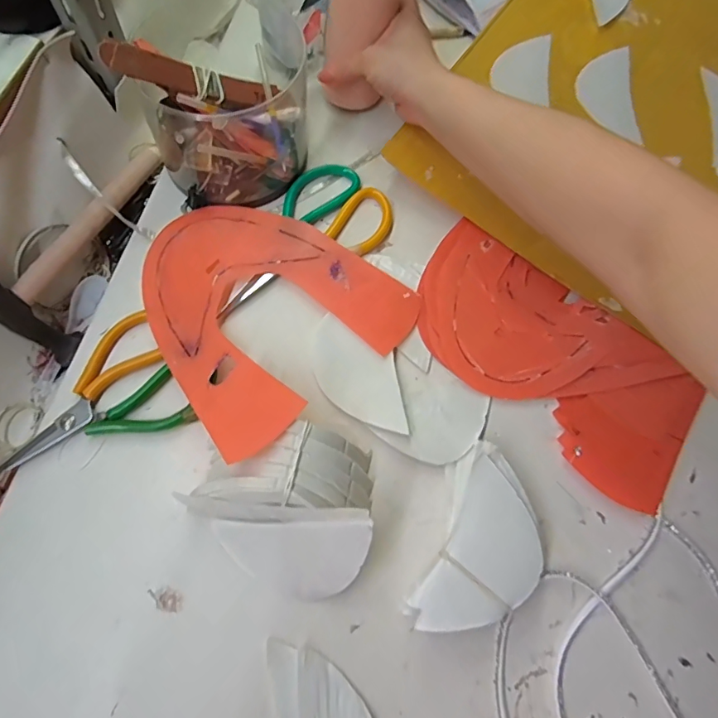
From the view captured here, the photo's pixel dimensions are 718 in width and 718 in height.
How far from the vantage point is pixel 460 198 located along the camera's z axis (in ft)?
1.481

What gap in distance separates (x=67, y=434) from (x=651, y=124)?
2.117ft

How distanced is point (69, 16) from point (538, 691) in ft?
2.098

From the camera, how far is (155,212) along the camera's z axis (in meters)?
0.459

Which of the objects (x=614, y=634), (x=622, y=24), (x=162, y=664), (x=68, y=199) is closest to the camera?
(x=162, y=664)

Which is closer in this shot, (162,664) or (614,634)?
(162,664)

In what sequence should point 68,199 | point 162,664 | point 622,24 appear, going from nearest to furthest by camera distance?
point 162,664
point 68,199
point 622,24

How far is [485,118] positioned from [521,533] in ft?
1.004

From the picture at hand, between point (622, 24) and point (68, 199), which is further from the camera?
point (622, 24)

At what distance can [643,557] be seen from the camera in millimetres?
402

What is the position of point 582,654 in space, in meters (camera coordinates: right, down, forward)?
(0.158, 0.209, 0.380)

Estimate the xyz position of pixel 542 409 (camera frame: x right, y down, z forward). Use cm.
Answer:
(15.3, 4.1, 43.0)

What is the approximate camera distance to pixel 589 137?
0.320 meters

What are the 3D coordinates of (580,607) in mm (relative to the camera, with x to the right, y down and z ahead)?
(160, 180, 387)

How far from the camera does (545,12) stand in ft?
1.669

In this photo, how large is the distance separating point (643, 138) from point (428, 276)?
29.1 cm

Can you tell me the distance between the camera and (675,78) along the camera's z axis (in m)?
0.535

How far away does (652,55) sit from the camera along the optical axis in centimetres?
53.5

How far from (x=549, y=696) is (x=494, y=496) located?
0.452 ft

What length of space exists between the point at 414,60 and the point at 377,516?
0.366m

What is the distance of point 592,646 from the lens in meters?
0.382

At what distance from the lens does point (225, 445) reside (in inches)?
13.07

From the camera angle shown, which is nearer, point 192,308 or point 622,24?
point 192,308
